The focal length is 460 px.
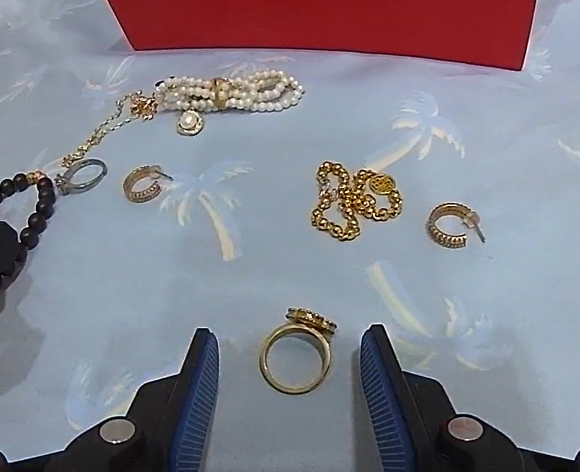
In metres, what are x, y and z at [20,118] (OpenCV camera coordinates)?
(-0.166, -0.071, 0.244)

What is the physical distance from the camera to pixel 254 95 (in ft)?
0.678

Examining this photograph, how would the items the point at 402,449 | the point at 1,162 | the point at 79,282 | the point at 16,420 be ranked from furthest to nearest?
the point at 1,162 > the point at 79,282 > the point at 16,420 > the point at 402,449

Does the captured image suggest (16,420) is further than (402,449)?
Yes

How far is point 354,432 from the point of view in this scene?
116 millimetres

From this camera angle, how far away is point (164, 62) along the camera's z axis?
0.255 m

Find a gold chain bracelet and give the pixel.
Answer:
[352,200]

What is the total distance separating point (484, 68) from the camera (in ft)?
0.701

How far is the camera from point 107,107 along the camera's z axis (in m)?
0.233

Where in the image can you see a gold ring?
(307, 321)

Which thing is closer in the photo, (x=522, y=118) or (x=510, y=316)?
(x=510, y=316)

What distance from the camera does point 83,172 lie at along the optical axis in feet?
0.656

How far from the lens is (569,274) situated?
136 mm

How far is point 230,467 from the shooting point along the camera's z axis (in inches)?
4.45

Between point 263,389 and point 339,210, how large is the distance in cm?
7.1

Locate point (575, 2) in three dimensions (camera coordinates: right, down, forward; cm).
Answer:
(19.4, -15.6, 24.0)

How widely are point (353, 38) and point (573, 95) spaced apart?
11.9 cm

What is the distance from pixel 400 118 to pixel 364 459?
14.2cm

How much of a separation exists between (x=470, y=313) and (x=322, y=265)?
0.166 feet
